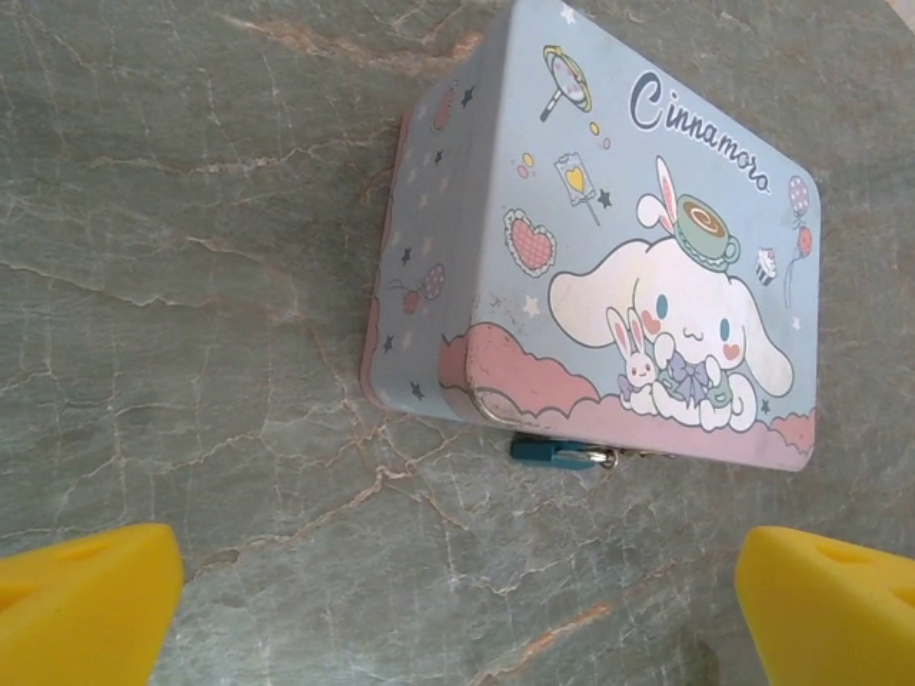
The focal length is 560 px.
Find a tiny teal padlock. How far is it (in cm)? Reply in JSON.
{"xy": [549, 452], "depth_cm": 22.0}
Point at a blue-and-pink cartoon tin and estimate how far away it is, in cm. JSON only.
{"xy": [615, 243], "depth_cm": 17.3}
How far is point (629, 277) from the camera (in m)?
0.175
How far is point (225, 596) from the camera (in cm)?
17.5
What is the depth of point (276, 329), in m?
0.191
